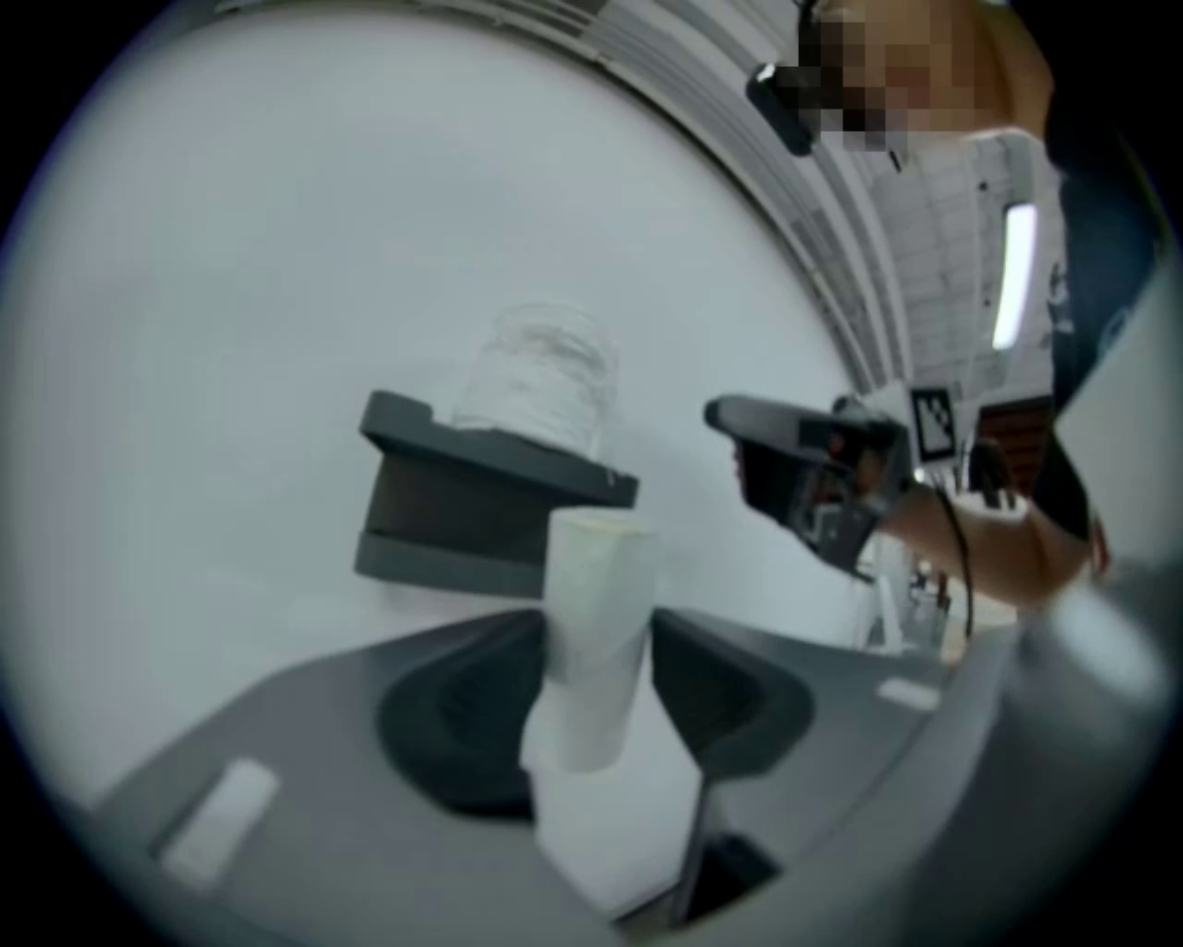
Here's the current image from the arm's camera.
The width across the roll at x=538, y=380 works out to 9.0 cm.
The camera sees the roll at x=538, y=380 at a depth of 15.3 cm.
